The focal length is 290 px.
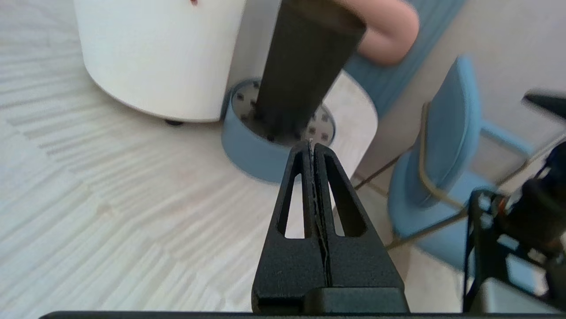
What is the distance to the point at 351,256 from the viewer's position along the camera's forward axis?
7.9 centimetres

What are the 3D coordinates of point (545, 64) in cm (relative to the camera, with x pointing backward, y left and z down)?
(-98.7, -90.3, -33.5)

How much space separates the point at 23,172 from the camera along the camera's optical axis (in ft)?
0.771

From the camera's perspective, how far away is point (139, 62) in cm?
27.3

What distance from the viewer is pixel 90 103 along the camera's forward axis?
31.2cm

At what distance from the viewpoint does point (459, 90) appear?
75.3 cm

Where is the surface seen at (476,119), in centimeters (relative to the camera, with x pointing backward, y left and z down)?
(-66.3, -44.6, -9.8)

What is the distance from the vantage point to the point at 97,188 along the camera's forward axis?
0.806 ft

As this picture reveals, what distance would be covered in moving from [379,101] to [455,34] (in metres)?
0.380

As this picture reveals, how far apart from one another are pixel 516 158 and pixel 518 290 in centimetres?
104.0

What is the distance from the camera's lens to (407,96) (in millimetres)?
1260

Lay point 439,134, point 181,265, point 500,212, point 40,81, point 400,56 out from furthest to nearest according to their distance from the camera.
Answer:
1. point 400,56
2. point 439,134
3. point 500,212
4. point 40,81
5. point 181,265

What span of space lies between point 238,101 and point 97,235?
0.182 m

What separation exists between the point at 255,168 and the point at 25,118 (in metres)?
0.223

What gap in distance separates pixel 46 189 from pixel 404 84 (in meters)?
1.279

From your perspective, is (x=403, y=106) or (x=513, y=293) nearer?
(x=513, y=293)

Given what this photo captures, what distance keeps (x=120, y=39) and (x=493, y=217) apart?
60.1 cm

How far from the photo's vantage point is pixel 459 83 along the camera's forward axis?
0.766 m

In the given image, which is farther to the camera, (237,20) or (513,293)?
(513,293)

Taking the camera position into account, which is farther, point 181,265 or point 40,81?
point 40,81

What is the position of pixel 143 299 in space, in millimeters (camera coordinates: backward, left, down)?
(-200, 98, 96)

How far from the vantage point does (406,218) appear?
2.893 ft

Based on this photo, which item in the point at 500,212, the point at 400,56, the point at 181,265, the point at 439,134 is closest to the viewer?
the point at 181,265
